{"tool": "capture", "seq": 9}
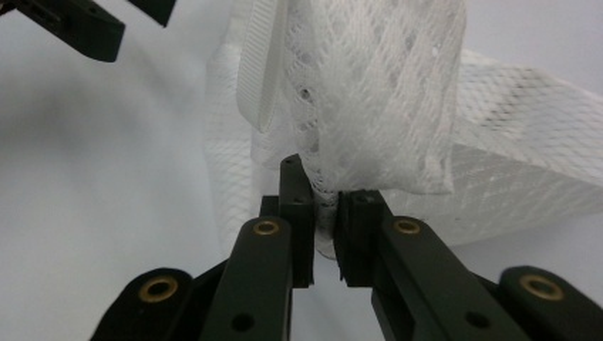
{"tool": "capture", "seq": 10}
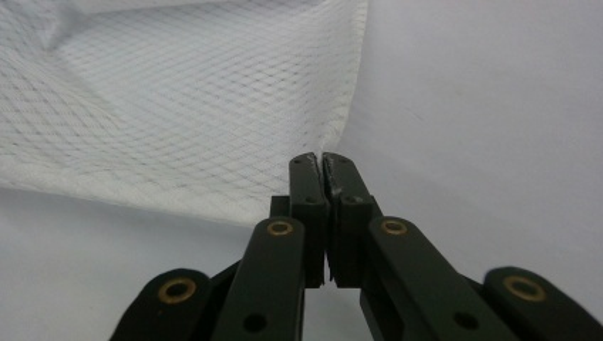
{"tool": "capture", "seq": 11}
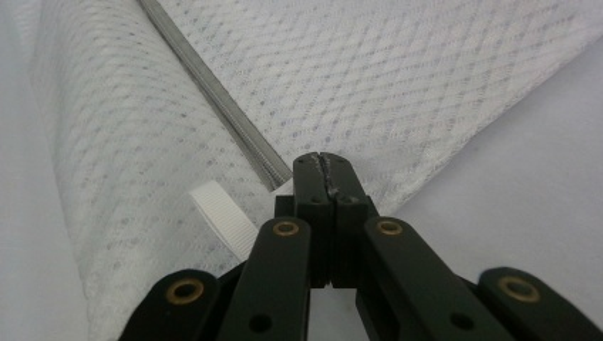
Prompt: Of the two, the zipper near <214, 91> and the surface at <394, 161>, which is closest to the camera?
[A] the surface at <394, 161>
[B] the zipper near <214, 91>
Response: [A]

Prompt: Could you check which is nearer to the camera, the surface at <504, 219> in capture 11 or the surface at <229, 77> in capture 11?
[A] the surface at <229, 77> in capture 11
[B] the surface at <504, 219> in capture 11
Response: [B]

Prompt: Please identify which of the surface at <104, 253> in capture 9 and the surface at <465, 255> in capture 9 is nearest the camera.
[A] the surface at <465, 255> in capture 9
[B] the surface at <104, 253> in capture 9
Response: [A]

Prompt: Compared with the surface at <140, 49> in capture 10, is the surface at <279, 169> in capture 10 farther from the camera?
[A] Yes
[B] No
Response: [B]

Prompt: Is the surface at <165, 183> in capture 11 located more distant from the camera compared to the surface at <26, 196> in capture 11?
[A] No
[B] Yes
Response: [A]

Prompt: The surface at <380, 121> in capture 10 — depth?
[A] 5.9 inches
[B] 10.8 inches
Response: [A]

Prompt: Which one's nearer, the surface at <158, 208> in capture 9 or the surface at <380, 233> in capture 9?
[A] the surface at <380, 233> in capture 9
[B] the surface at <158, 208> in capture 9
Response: [A]

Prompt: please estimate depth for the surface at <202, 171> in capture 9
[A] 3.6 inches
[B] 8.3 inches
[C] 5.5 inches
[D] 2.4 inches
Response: [B]

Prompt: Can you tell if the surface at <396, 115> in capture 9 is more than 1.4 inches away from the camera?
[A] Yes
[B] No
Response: [A]

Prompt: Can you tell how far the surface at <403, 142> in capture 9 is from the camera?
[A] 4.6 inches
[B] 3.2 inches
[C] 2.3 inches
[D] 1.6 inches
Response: [B]

